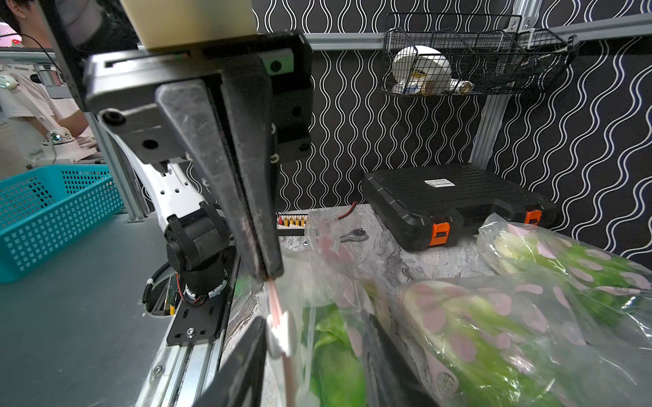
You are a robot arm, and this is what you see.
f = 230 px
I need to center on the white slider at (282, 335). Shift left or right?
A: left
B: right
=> A
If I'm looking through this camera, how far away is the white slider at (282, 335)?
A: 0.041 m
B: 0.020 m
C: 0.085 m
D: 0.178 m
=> C
